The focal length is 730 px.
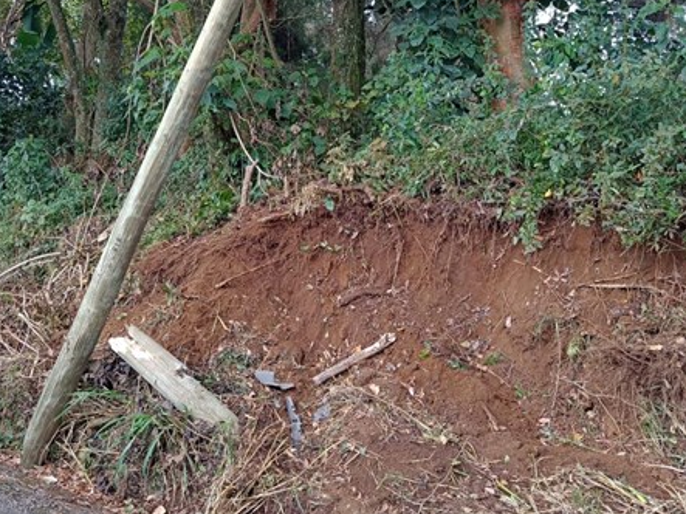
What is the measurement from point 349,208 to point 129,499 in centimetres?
316

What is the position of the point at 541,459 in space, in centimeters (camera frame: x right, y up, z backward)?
(132, -135, -497)

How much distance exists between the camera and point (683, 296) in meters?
5.57

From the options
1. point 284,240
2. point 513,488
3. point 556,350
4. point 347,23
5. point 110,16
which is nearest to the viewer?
point 513,488

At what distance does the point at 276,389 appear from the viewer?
5.74m

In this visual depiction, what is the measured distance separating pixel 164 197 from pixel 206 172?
0.61 meters

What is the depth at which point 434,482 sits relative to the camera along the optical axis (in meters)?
4.81

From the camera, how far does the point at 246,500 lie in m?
4.81

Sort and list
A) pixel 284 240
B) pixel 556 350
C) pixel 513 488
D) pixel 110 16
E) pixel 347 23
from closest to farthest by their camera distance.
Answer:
1. pixel 513 488
2. pixel 556 350
3. pixel 284 240
4. pixel 347 23
5. pixel 110 16

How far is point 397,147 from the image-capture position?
6.89 m

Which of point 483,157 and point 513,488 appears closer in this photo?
point 513,488

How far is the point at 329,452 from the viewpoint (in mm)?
5109

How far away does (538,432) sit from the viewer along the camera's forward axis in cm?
530

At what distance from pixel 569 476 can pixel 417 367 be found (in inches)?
54.4

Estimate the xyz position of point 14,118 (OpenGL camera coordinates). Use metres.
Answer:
(-5.25, 2.22, -11.53)

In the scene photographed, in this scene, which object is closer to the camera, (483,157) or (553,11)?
(483,157)

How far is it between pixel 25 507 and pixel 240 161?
14.3ft

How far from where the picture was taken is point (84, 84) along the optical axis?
36.0 ft

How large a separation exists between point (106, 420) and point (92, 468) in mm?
359

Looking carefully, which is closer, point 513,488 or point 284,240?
point 513,488

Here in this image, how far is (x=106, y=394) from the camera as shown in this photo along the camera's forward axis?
18.8 feet

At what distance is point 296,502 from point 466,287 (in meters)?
2.43

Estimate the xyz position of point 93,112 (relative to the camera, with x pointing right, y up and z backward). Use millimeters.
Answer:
(-3706, 2152, -10750)
